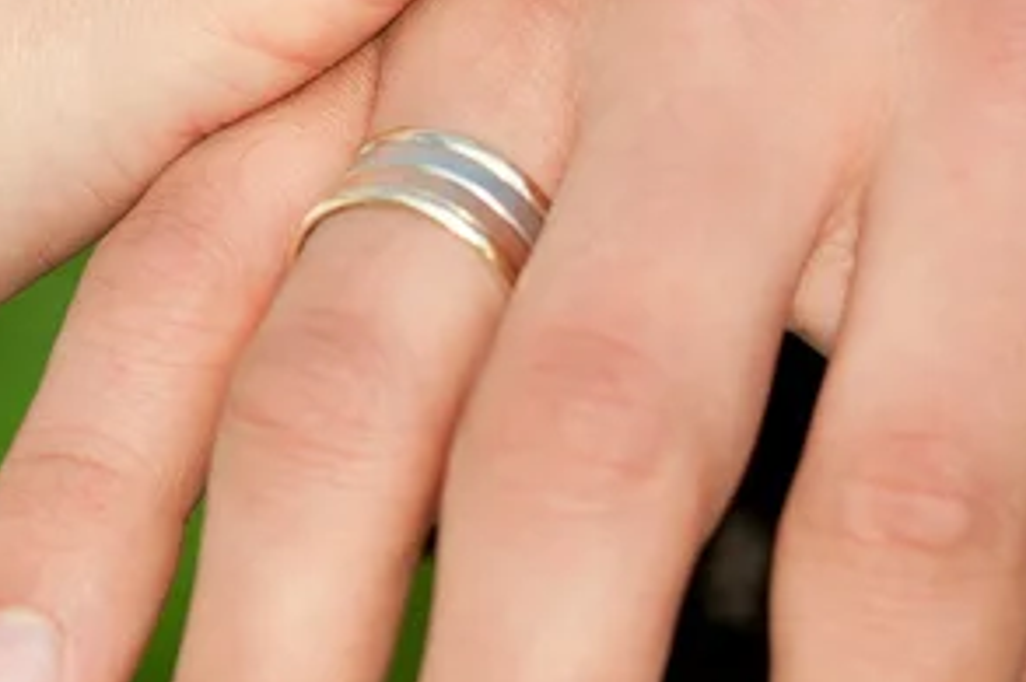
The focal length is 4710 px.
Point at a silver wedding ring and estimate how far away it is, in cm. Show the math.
Location: (442, 194)
Edges: (348, 173), (544, 218)
Span in the image = sqrt((544 - 348)**2 + (218 - 173)**2) = 201 px
Actual span ~ 1.8 cm
Distance = focal length * actual span / span in the image = 4710 * 1.8 / 201 = 42.2 cm
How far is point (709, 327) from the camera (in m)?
0.395
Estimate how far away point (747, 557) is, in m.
0.482
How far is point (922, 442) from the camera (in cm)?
38.5
